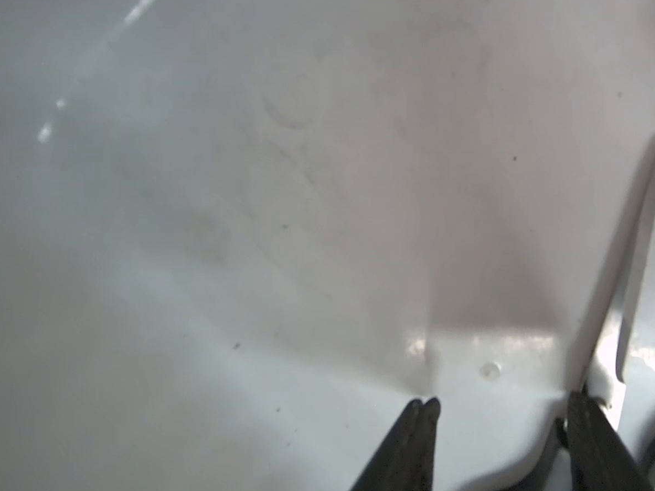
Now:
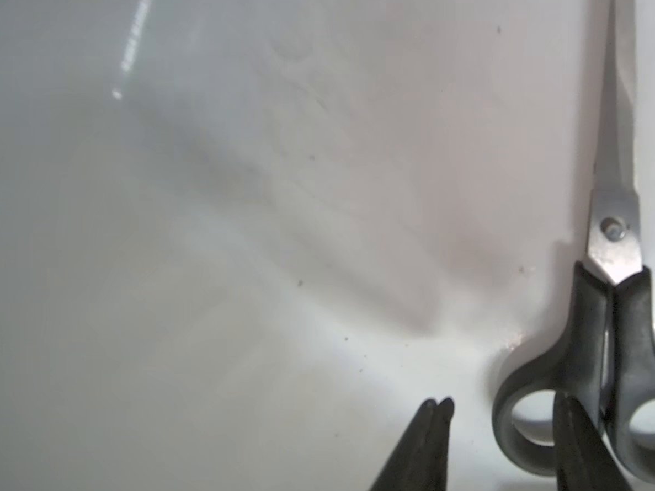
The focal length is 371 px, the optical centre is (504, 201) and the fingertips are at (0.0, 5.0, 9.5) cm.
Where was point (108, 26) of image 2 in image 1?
[80, 39]
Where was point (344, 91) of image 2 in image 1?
[337, 170]
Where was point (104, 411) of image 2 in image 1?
out of view
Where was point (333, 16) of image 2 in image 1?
[342, 97]
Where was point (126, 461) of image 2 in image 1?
out of view
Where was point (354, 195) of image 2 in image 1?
[323, 270]
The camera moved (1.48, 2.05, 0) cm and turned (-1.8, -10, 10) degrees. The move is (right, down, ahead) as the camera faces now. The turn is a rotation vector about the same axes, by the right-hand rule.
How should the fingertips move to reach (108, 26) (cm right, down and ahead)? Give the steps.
In image 1: (80, 39)
Lens distortion: small
Corrected for the turn = (80, 39) rotated by (1.8, 10, -10) degrees = (184, 112)
Parallax in y = 112 - 26 = 86 px
Pixels from centre = 112 - 201 = -89 px
Depth = (focal length · move down - pixels from centre · move ahead) / parallax = (371 · 2.05 - (-89) · 0) / 86 = (760.55 - 0) / 86 = 760.55 / 86 = 8.8 cm
Right of the camera ≈ -9.3 cm
Down from the camera ≈ -3.9 cm
Offset = (right, down, depth) - fingertips = (-9.3, -3.9, 8.8) - (0.0, 5.0, 9.5) = (-9.3, -8.9, -0.7) cm
Between the fingers? no
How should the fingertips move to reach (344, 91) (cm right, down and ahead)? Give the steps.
In image 1: (337, 170)
Lens distortion: small
Corrected for the turn = (337, 170) rotated by (1.8, 10, -10) degrees = (406, 183)
Parallax in y = 183 - 91 = 92 px
Pixels from centre = 183 - 201 = -18 px
Depth = (focal length · move down - pixels from centre · move ahead) / parallax = (371 · 2.05 - (-18) · 0) / 92 = (760.55 - 0) / 92 = 760.55 / 92 = 8.3 cm
Right of the camera ≈ -3.6 cm
Down from the camera ≈ -2.3 cm
Offset = (right, down, depth) - fingertips = (-3.6, -2.3, 8.3) - (0.0, 5.0, 9.5) = (-3.6, -7.3, -1.2) cm
Between the fingers? no
